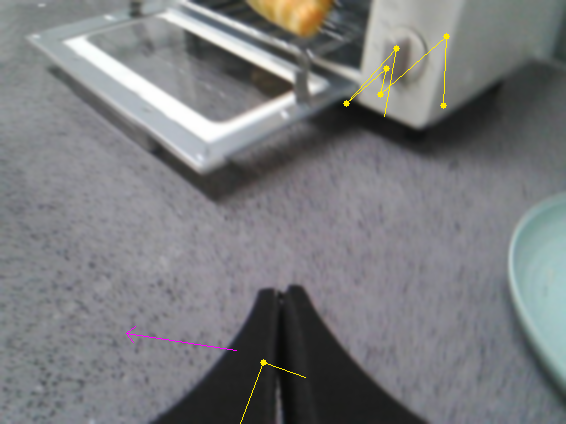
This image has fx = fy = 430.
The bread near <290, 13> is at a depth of 33.2 centimeters.
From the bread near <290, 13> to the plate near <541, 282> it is 25.1 centimeters.
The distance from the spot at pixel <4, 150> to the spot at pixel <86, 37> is 15.4 centimeters.
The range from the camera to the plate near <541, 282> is 24.5 centimeters.
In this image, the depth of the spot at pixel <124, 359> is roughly 20.7 centimeters.
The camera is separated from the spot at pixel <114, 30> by 46.8 centimeters.
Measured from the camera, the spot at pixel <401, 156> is 34.6 centimeters away.
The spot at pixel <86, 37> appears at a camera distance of 42.9 centimeters.
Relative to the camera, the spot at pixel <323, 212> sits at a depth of 29.2 centimeters.
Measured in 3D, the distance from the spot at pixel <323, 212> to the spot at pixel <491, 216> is 11.3 centimeters.
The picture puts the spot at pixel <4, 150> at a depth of 33.6 centimeters.
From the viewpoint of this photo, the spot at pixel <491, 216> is 29.4 centimeters away.
